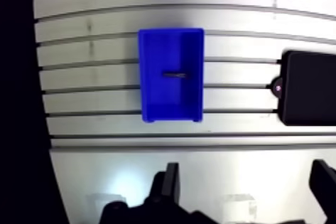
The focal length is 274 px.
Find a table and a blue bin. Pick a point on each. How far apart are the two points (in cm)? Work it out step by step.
Table: pixel (239, 153), depth ~ 55.4 cm
Blue bin: pixel (155, 100), depth ~ 51.0 cm
Gap across the image ~ 19.5 cm
Depth gap = 55.4 - 51.0 = 4.4 cm
Total distance = sqrt(gap across the image**2 + depth gap**2) = sqrt(19.5**2 + 4.4**2) = 20.0 cm
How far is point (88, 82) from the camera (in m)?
0.493
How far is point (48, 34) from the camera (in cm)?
45.0
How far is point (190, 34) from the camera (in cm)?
45.8
